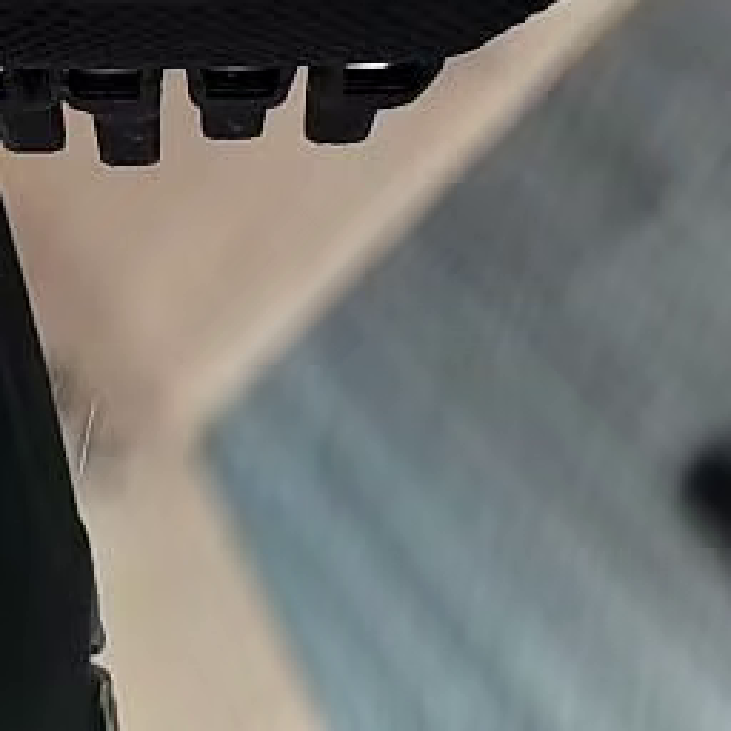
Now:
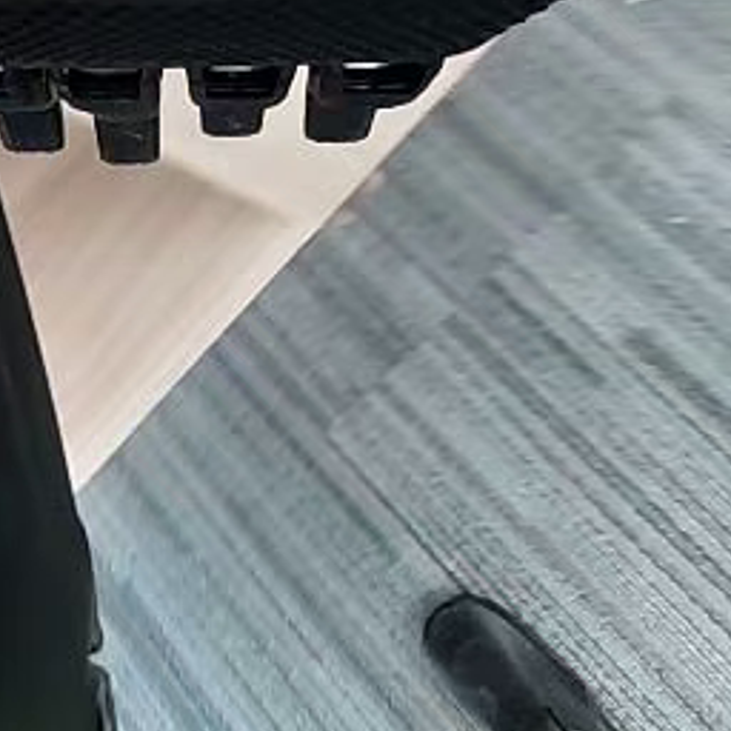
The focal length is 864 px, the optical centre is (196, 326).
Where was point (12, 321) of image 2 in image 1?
on the gripper
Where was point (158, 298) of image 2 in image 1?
hidden
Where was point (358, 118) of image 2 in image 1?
on the gripper
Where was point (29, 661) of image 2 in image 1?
on the gripper
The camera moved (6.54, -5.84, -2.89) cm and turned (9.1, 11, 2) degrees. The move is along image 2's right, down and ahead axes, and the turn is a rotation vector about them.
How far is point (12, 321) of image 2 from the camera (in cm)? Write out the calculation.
Match in image 1: it moves with the camera, so can't triangulate
Depth by eye: about 6.6 cm
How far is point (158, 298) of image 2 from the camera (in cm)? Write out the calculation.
Match in image 1: hidden, so can't triangulate
Depth by eye: about 67.2 cm
